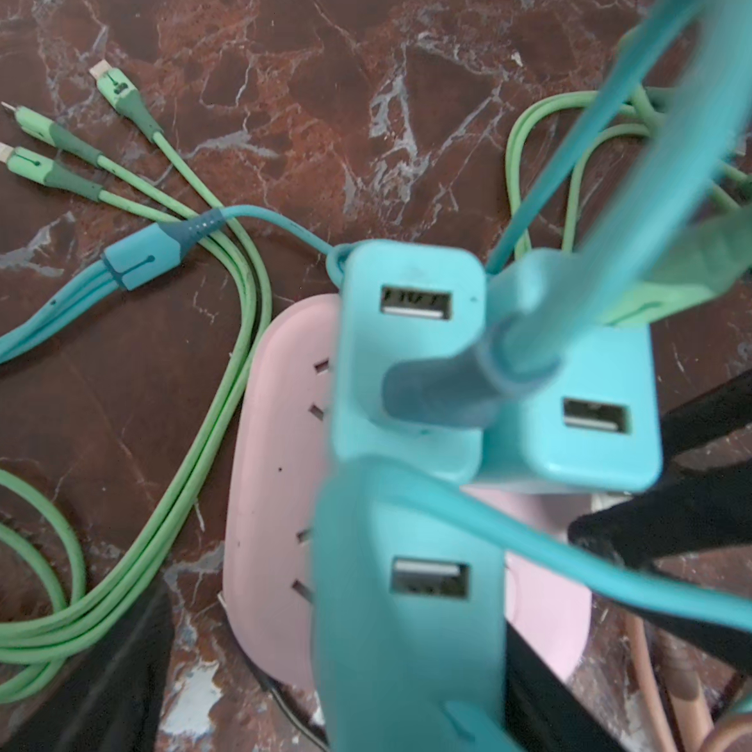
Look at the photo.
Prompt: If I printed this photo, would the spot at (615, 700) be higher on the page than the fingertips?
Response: No.

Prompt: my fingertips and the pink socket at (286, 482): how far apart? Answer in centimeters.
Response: The Euclidean distance from the gripper fingertips to the pink socket at (286, 482) is 2.7 cm.

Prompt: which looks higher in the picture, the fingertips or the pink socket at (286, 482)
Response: In the picture, the pink socket at (286, 482) appears higher than the fingertips.

